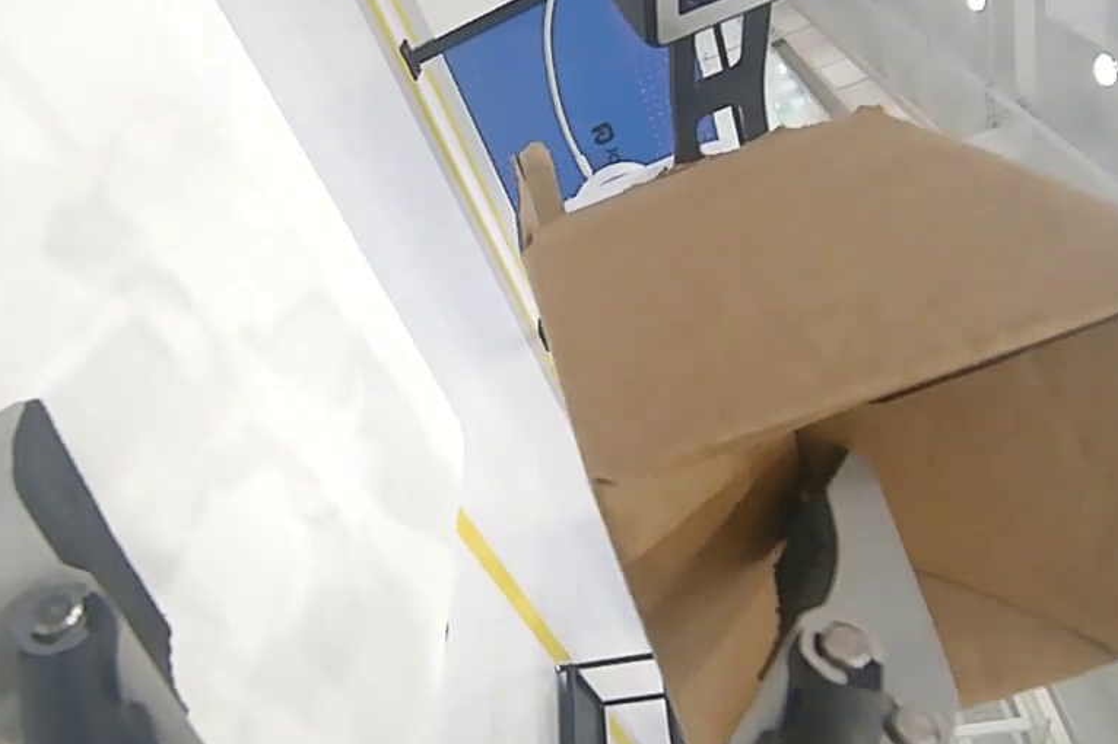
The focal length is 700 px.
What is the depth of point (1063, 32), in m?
4.085
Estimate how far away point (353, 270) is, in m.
0.550
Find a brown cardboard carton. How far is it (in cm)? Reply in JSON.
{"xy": [866, 282], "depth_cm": 9.8}
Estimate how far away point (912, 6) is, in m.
5.188
